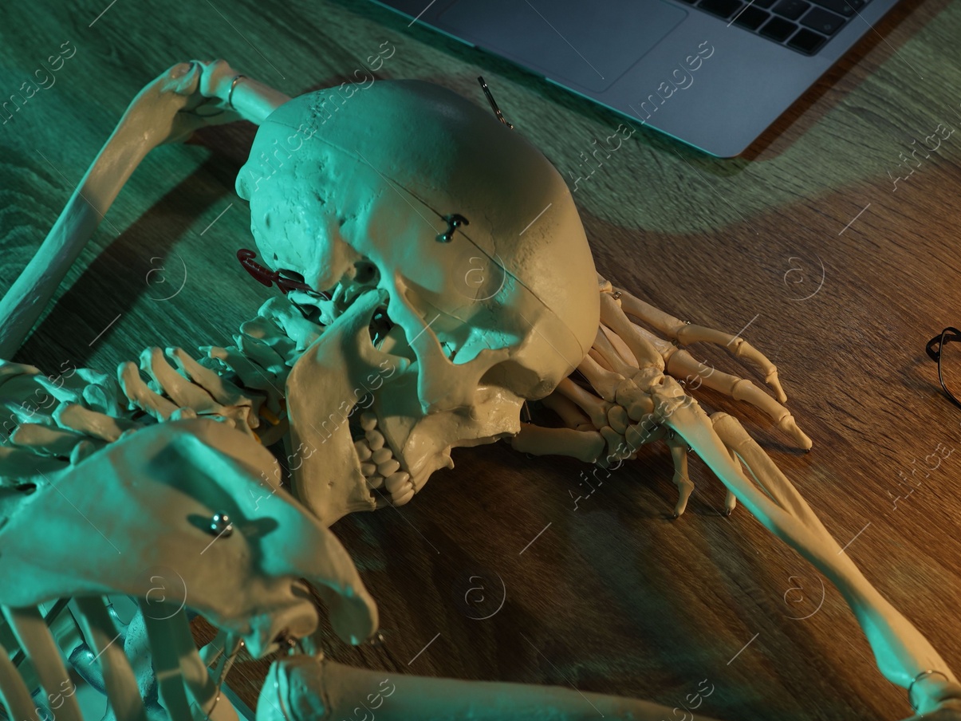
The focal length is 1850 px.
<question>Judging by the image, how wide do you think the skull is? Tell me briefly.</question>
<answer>The skull is roughly 13.4 centimeters across.</answer>
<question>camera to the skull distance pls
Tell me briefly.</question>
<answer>The distance from the camera to the skull is 74.6 centimeters.</answer>
